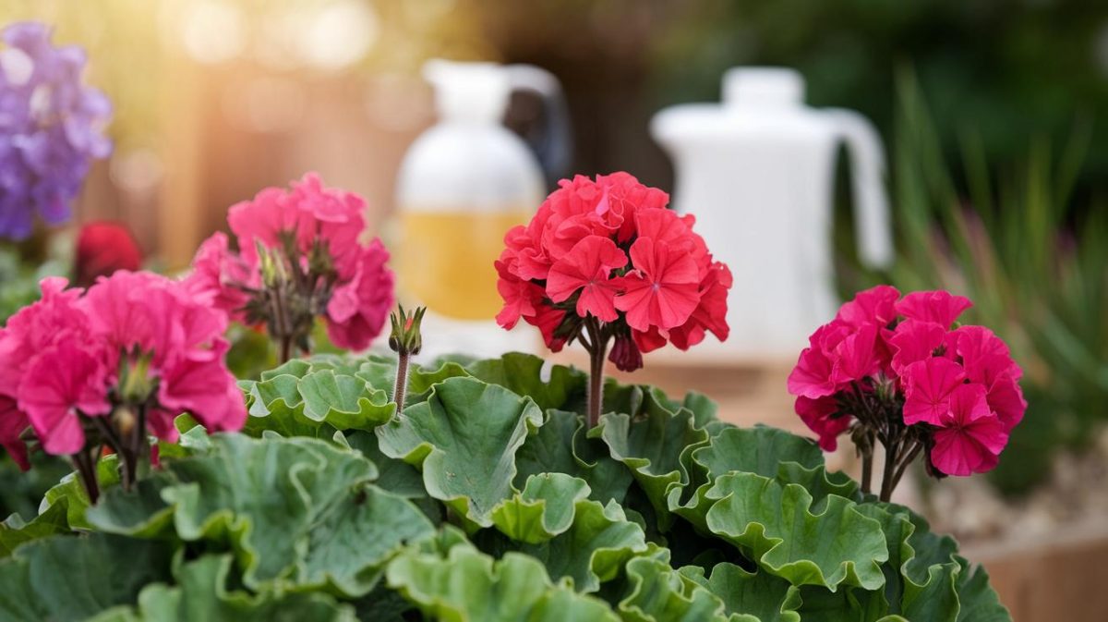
I need to know which is nearer the camera, the geranium flower cluster at x=613, y=273 or the surface at x=1029, y=461.
Answer:
The geranium flower cluster at x=613, y=273.
Which sits further from the lens, the scalloped green leaf at x=275, y=511 or the pitcher lid at x=763, y=88?
Answer:
The pitcher lid.
Check whether the distance from the camera to the plant stem at x=595, y=370 exceeds 10 inches.
Answer:
Yes.
what depth is the white ceramic pitcher at x=775, y=201 at
Answer:
About 56.4 inches.
I'd like the distance from the camera to the pitcher handle at x=866, y=187.
Answer:
About 57.7 inches.
Using depth, how far is the pitcher lid at x=763, y=88 from the plant stem at x=595, y=370?
Answer:
About 26.0 inches.
which one closer to camera, the surface at x=23, y=353 or the surface at x=370, y=255?
Answer:
The surface at x=23, y=353.
